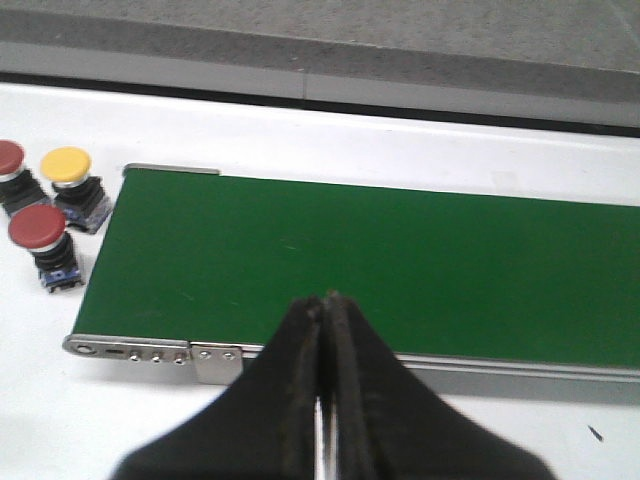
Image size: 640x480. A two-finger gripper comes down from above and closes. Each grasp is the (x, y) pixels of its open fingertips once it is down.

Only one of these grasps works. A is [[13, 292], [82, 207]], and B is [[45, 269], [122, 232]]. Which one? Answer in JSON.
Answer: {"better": "A", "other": "finger_hits_object"}

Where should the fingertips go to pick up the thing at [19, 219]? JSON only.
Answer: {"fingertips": [[9, 267], [88, 228]]}

